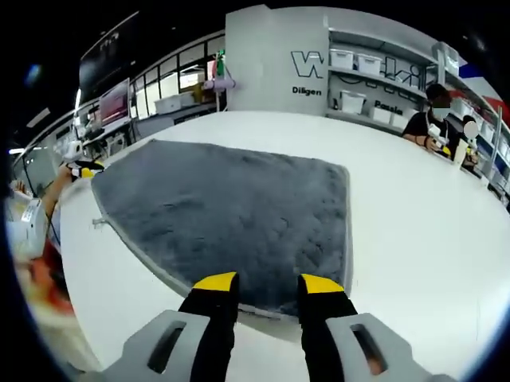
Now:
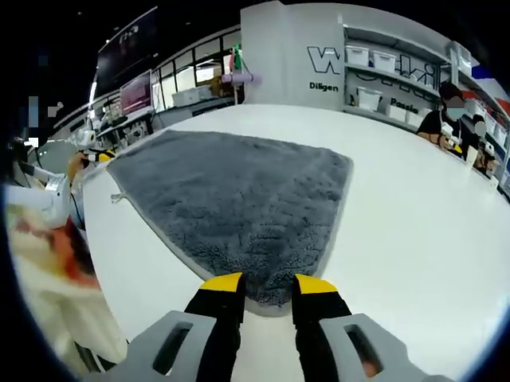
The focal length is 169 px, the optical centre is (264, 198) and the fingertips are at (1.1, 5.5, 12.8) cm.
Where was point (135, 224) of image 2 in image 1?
[121, 253]
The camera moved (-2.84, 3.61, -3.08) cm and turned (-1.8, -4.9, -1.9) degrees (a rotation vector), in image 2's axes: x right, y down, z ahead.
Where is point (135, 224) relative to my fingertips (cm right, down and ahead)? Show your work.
In image 1: (121, 253)
Lens distortion: too large to triangulate
Estimated depth ~ 19.2 cm
Right of the camera ~ -18.9 cm
Down from the camera ~ 3.8 cm
From the fingertips = (right, down, depth) - fingertips = (-18.9, 3.8, 19.2) - (1.1, 5.5, 12.8) = (-20.0, -1.7, 6.4) cm
Between the fingers? no
